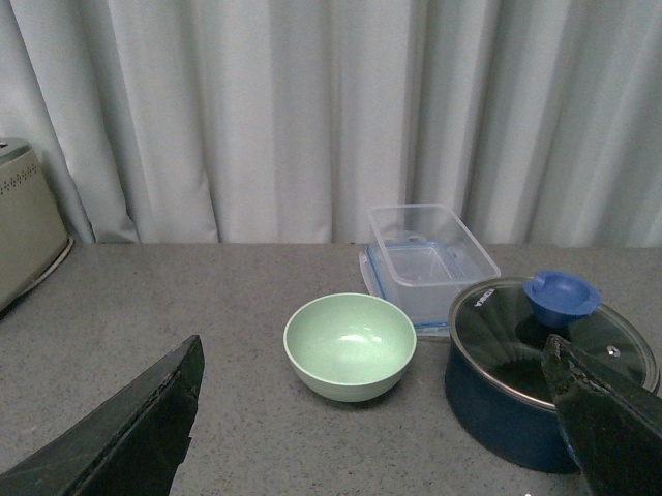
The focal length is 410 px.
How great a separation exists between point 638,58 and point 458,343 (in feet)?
1.613

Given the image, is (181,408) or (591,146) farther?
(591,146)

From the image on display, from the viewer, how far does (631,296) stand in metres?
0.572

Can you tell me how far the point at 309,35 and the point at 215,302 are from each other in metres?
0.376

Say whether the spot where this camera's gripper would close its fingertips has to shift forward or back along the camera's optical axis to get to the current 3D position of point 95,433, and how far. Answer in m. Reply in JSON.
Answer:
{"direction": "back", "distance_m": 0.032}

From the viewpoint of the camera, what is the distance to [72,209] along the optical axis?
2.164 ft

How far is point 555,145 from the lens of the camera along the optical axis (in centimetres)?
65.3

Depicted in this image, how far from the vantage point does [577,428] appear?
0.088 m

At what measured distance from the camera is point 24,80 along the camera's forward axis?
553 mm

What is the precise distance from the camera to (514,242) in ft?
2.344

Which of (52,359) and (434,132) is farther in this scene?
(434,132)

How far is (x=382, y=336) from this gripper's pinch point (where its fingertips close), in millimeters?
372

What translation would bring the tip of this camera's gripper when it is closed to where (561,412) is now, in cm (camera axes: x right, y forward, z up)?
(4.5, -0.7, -1.4)

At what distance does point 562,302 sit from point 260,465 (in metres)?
0.294

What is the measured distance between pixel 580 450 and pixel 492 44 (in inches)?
23.87

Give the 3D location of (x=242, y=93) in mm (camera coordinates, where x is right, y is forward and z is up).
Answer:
(-123, 568, 221)

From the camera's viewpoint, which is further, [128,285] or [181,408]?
[128,285]

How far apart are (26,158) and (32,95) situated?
3.43 inches

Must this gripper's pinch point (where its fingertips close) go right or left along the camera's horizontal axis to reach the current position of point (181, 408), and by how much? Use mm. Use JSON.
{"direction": "left", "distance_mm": 40}

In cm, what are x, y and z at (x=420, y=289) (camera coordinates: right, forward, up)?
(10.1, 47.1, -4.2)

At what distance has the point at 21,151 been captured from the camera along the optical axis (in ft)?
1.851

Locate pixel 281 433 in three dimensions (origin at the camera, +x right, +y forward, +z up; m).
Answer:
(-0.047, 0.387, -0.170)

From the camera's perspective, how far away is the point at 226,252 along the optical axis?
0.672m

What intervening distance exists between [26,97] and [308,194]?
1.361 feet

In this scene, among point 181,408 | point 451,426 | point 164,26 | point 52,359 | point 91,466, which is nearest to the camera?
point 91,466

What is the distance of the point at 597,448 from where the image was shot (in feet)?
0.273

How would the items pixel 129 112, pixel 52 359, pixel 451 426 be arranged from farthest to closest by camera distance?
pixel 129 112 → pixel 52 359 → pixel 451 426
